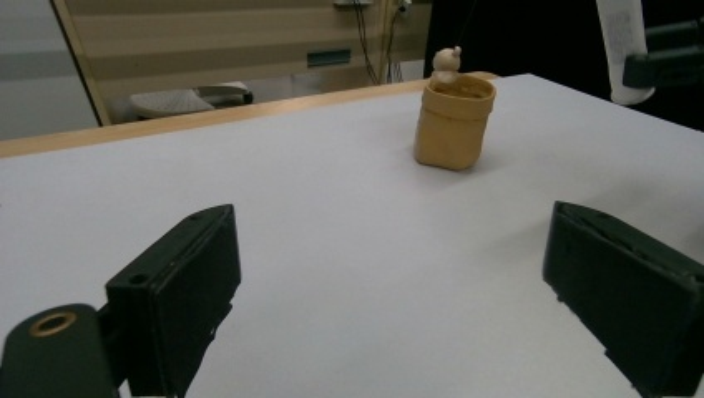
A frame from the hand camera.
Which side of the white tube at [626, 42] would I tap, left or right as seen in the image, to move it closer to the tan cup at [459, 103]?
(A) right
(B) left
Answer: A
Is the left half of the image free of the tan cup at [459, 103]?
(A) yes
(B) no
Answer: A
